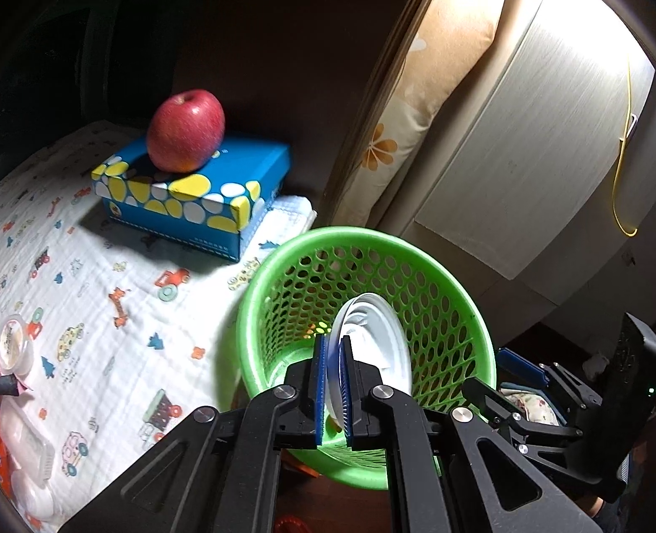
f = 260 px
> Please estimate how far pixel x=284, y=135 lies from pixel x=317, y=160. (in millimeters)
57
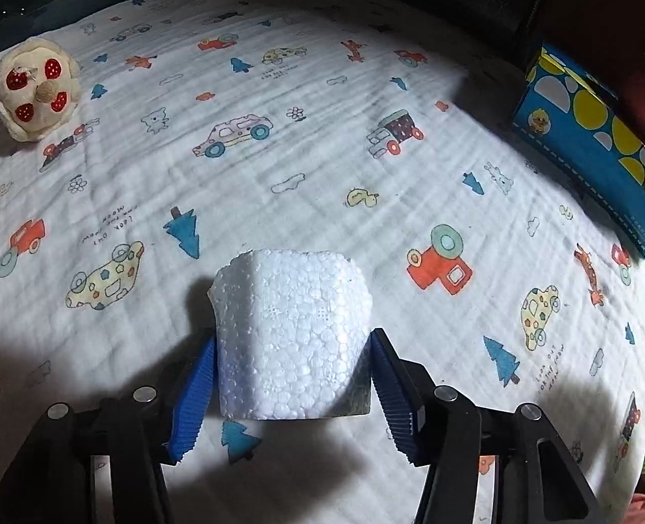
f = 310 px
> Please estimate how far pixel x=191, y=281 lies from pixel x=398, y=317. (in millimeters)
96
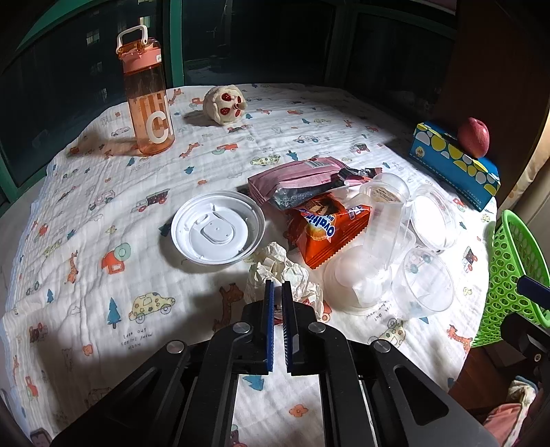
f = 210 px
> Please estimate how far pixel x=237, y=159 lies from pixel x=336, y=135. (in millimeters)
223
